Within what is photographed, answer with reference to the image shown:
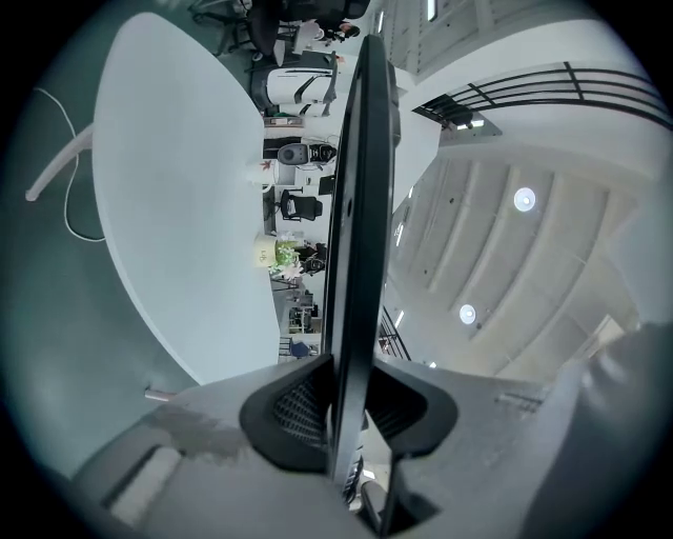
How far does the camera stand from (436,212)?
5.58 meters

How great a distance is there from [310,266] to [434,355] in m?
5.93

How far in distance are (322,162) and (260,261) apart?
2178 mm

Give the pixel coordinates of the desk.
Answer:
(169, 190)

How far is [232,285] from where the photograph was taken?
0.38 metres

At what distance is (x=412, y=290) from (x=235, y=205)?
7580 mm

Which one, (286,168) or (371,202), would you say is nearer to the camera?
(371,202)

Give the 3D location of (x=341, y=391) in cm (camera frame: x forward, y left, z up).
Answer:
(7.8, 0.0, -6.6)

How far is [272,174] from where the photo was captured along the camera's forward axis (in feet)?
1.25

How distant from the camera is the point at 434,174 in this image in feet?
17.69

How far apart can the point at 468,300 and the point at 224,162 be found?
20.701 ft

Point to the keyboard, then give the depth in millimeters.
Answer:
(358, 210), 73 millimeters

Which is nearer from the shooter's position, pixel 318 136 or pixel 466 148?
pixel 318 136

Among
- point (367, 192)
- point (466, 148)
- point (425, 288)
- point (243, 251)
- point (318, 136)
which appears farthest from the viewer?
point (425, 288)

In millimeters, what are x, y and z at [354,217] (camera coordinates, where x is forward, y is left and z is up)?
(74, -7, 27)

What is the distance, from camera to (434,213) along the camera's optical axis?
5.69m

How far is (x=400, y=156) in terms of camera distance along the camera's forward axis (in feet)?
9.13

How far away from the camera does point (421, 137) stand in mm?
2582

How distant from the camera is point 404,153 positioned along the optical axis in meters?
2.75
